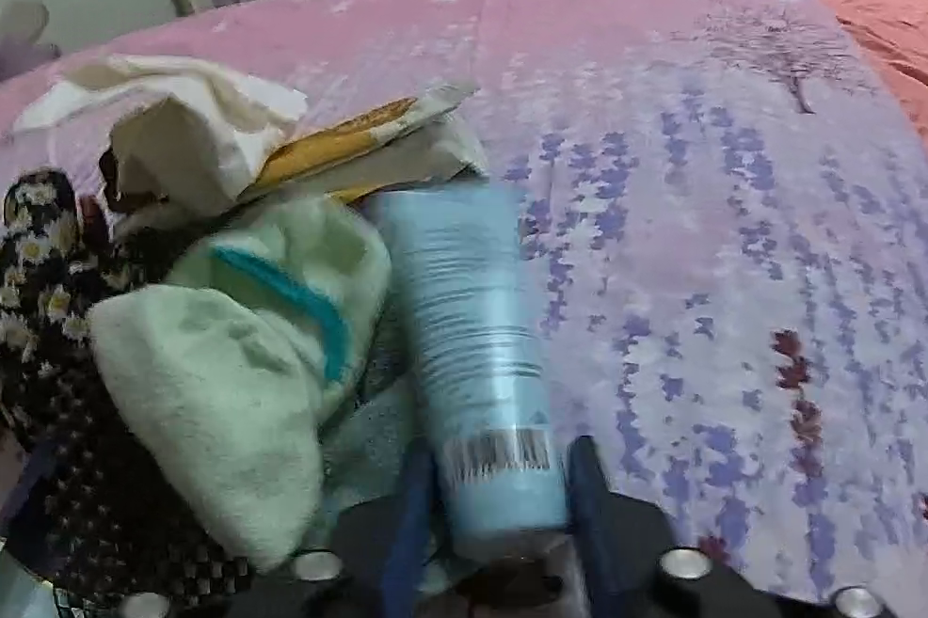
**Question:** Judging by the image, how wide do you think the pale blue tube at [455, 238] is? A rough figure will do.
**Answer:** 3 centimetres

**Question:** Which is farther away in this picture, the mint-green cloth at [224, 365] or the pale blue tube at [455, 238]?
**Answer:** the pale blue tube

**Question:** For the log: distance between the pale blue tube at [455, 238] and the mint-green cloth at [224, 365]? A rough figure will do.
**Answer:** 6 centimetres

